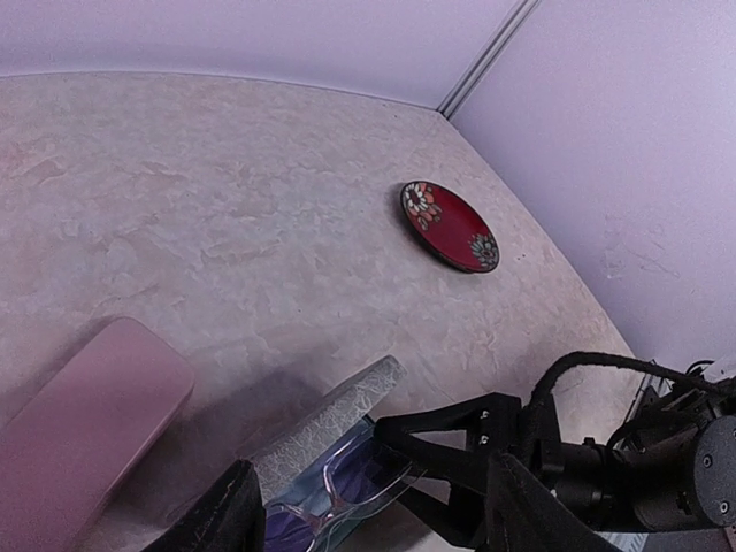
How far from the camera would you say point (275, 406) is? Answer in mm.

275

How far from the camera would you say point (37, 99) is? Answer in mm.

314

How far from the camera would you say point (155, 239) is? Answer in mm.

306

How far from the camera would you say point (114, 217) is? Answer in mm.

295

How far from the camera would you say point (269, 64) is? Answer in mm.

577

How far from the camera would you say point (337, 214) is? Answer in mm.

446

